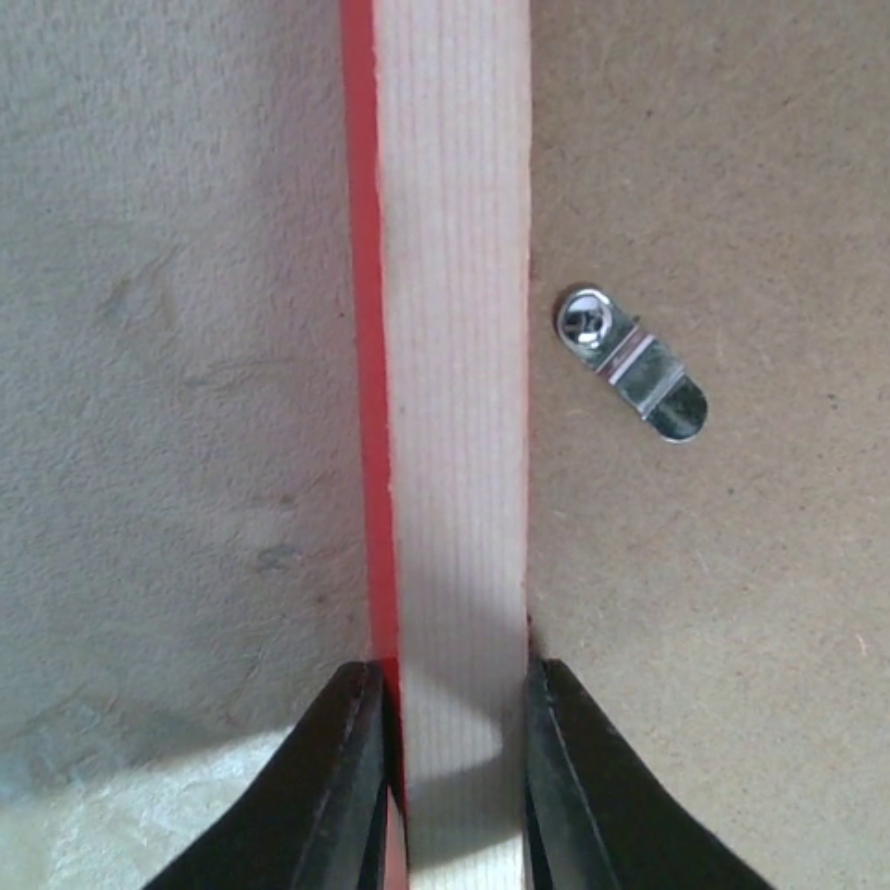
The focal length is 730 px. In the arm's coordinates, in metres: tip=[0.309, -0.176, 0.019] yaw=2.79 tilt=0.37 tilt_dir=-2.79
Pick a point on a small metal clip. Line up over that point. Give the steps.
Small metal clip: at (597, 332)
Going straight down, the gripper lands at: (455, 703)
Offset right in the picture: about 0.018 m
Offset up in the picture: about 0.047 m
Picture right, in the arm's axes = (cos(yaw), sin(yaw)) = (cos(2.79), sin(2.79)) = (-0.939, 0.344)
Picture up, in the arm's axes = (-sin(yaw), cos(yaw)) = (-0.344, -0.939)
Move = offset right * picture right + offset up * picture up = 0.018 * (-0.939, 0.344) + 0.047 * (-0.344, -0.939) = (-0.033, -0.038) m
Target = tip + move = (0.309, -0.176) + (-0.033, -0.038) = (0.276, -0.214) m
Distance to move = sqrt((-0.033)^2 + (-0.038)^2) = 0.050 m
Lined up to begin with (within 0.02 m)? 0.050 >= 0.02, so no
